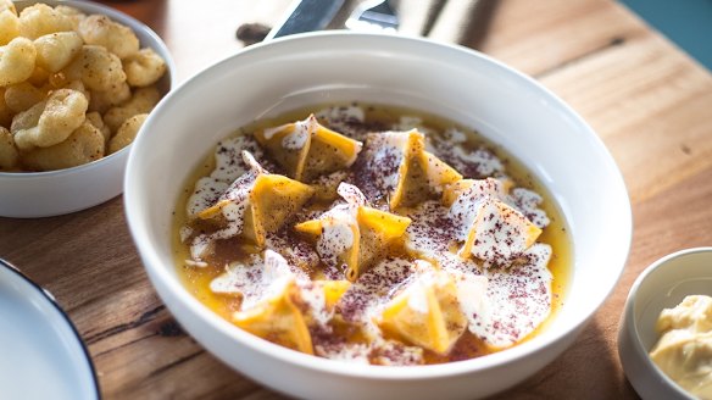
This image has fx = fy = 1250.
<question>How far is the battered fried piece at (67, 150) away from the bowl rim at (348, 367)? Answer in cm. Just the number.</question>
<answer>17.1</answer>
<question>Depth estimate for the bowl rim at (348, 367), please. Answer in cm. Just the number.</question>
<answer>44.4</answer>
<question>From the viewpoint of this shot, is the battered fried piece at (67, 150) under 100 centimeters away?</question>
<answer>yes</answer>
<question>How far is it from pixel (238, 289) over to pixel (560, 305)? Answer in cm. Just the number.</question>
<answer>13.5</answer>
<question>distance from camera to the manti dumpling at (278, 299)? Answer in cm. Just the number.</question>
<answer>47.9</answer>
<question>Pixel (560, 305) — depth? Answer in cm. Just the number.</question>
<answer>52.5</answer>
